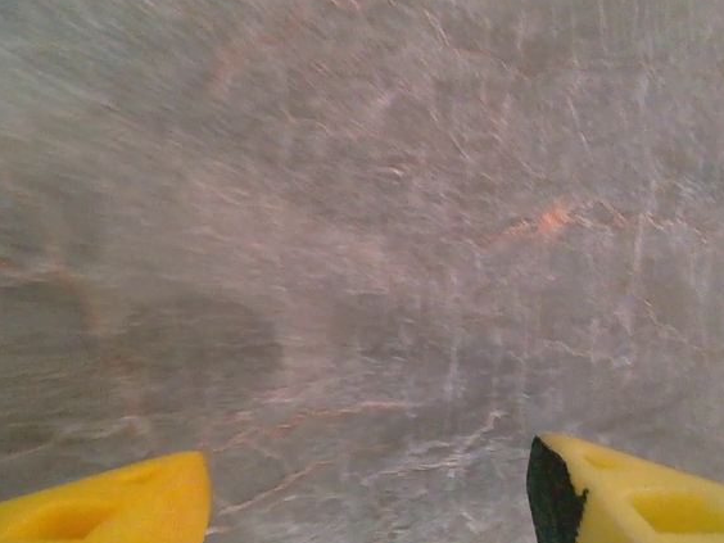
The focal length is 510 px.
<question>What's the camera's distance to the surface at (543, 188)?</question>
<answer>Roughly 17.8 cm.</answer>
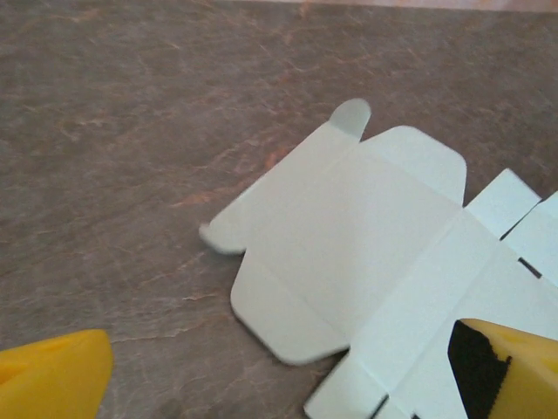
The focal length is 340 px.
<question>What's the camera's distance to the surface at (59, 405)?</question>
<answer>Roughly 7.4 cm.</answer>
